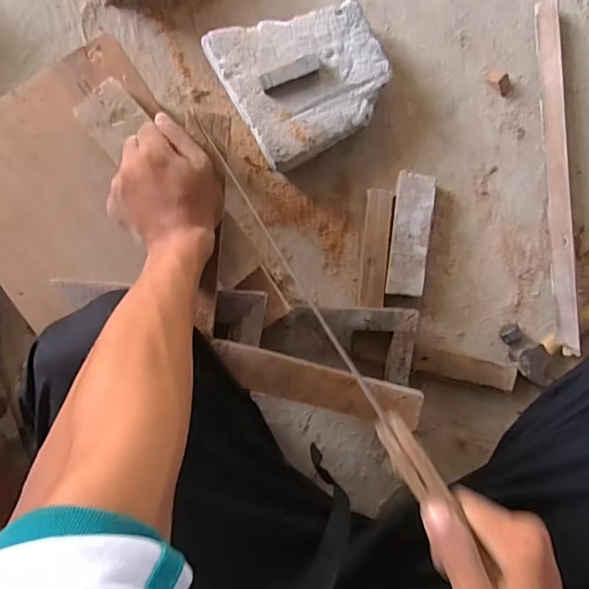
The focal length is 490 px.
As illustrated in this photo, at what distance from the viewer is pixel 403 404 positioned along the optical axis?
0.452 m

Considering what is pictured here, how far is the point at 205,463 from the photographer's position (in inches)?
14.36

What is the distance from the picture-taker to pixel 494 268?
724mm

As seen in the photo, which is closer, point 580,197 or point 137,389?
point 137,389

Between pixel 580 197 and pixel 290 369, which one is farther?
pixel 580 197

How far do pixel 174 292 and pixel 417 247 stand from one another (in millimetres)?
456

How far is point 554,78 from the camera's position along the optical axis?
68.1cm

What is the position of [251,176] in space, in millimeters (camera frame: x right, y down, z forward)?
(-61, -169, 698)

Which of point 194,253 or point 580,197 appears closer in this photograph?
point 194,253

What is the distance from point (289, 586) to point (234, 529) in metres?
0.079

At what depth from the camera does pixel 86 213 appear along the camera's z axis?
475mm

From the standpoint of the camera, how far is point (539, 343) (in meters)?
0.716

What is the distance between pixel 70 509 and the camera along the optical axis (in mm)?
175

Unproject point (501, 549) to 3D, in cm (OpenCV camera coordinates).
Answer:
(12.0, 14.8, 28.2)

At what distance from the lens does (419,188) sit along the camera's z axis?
2.231 feet

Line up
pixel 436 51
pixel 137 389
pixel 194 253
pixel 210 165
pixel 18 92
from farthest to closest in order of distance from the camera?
pixel 436 51
pixel 18 92
pixel 210 165
pixel 194 253
pixel 137 389

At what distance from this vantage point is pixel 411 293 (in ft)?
2.280

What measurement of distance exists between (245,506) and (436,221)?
49.1 centimetres

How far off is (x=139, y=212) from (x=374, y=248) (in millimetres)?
378

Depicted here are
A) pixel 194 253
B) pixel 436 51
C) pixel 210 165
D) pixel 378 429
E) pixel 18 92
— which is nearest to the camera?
pixel 378 429

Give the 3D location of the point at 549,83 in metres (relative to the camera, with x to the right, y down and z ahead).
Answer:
(0.361, -0.299, 0.686)

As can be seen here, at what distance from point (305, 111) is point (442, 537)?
1.706ft

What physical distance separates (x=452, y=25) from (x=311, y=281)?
421 millimetres
